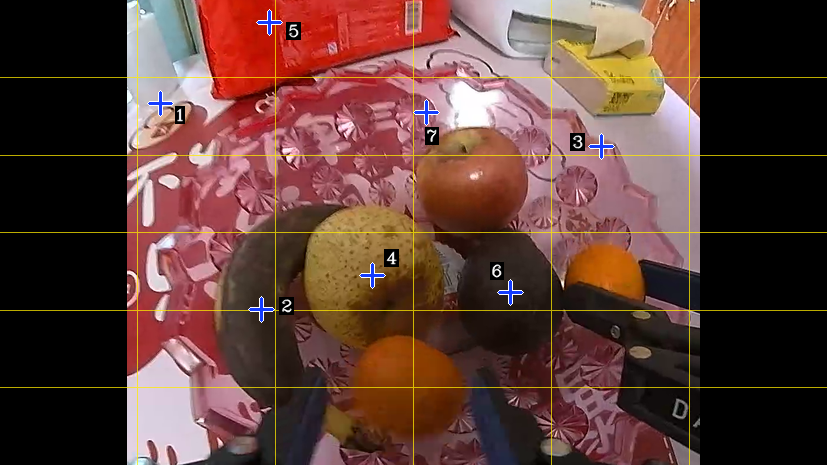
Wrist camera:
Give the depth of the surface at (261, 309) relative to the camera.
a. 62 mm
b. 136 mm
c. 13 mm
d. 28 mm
b.

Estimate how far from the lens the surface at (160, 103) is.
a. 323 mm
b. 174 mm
a.

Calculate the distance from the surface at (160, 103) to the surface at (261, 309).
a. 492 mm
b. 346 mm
b.

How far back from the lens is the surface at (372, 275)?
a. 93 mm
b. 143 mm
b.

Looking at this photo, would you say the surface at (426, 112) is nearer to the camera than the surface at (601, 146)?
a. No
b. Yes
a.

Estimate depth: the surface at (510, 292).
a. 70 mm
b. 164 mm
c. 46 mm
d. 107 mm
b.

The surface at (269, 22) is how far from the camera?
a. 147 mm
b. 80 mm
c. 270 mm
c.

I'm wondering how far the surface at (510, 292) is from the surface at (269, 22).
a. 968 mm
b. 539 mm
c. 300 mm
c.

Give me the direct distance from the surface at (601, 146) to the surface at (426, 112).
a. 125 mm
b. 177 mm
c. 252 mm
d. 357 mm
a.

